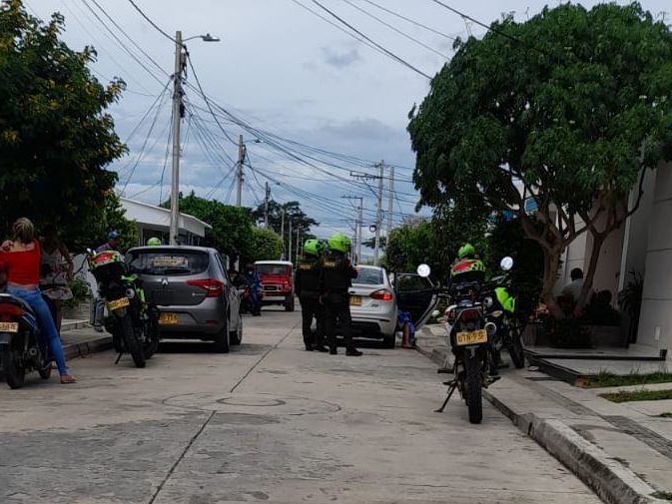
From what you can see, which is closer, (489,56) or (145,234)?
(489,56)

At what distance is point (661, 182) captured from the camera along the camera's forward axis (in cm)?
1378

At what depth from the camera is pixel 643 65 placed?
13.2 m

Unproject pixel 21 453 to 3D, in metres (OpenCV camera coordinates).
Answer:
(-2.19, 1.40, 6.00)

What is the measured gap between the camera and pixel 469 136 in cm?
1330

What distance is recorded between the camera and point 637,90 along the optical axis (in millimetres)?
13083

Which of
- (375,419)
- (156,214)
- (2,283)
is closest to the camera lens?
(375,419)

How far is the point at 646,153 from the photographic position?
12.6 meters

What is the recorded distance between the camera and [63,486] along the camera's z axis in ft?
17.1

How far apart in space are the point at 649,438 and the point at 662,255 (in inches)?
266

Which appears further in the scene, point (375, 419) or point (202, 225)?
point (202, 225)

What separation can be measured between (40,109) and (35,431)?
5.36 m

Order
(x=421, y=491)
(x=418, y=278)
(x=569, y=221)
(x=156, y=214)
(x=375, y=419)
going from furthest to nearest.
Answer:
(x=156, y=214) > (x=418, y=278) > (x=569, y=221) > (x=375, y=419) > (x=421, y=491)

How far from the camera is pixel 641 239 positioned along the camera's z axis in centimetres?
1580

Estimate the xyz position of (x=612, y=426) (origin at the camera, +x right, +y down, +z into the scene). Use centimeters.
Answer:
(248, 157, 773)

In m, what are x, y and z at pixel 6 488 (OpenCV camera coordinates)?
(-1.95, 1.40, 5.11)

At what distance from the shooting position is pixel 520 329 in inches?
505

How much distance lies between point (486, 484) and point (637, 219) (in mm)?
11381

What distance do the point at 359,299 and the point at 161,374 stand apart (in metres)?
6.36

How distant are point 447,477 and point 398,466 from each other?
0.40 meters

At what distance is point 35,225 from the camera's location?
40.2 ft

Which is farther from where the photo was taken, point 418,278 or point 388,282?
point 418,278

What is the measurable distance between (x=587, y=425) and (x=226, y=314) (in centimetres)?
703
